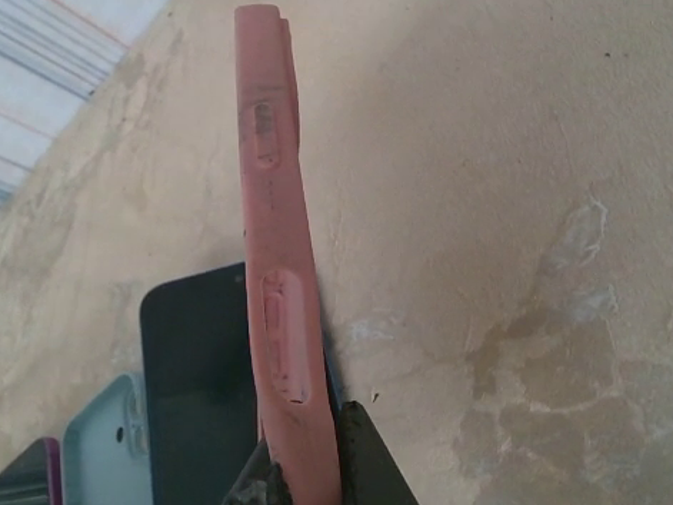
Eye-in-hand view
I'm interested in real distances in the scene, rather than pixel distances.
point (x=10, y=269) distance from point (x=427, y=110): 360 millimetres
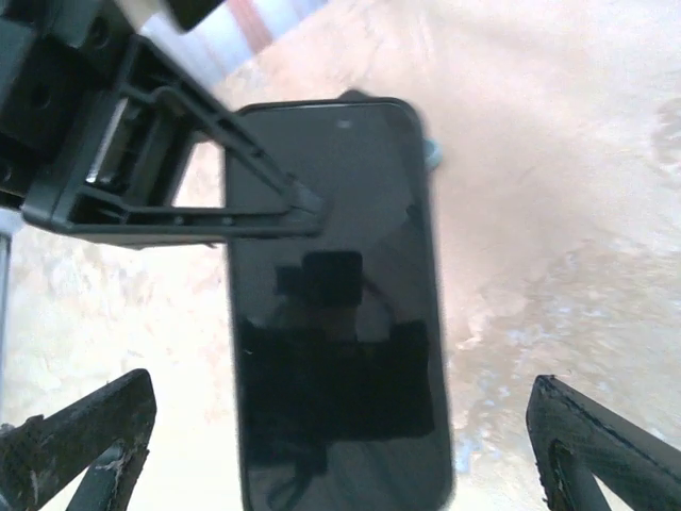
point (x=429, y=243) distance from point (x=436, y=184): 184 millimetres
